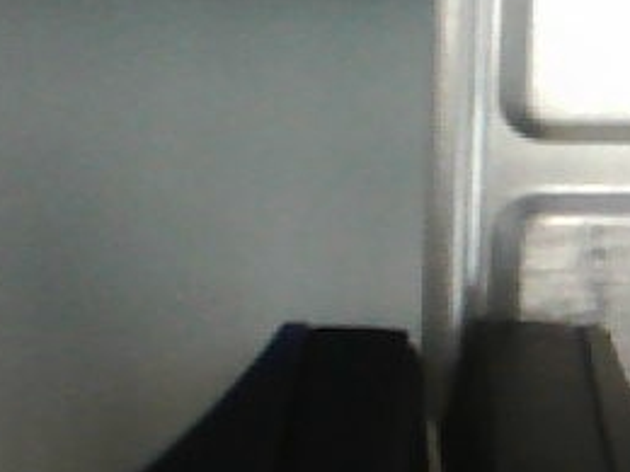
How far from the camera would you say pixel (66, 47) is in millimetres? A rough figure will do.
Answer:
925 millimeters
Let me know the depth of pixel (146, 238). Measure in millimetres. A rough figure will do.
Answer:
944 millimeters
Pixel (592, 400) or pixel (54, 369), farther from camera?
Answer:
pixel (54, 369)
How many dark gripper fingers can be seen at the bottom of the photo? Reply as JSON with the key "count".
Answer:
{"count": 2}
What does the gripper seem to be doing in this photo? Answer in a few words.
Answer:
Gripping or reaching for a metallic edge
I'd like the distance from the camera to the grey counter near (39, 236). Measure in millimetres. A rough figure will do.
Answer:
948 millimeters
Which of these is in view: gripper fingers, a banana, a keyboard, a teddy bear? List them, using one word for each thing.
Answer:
Fingers
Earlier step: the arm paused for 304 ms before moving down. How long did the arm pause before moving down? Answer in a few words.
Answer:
304 ms
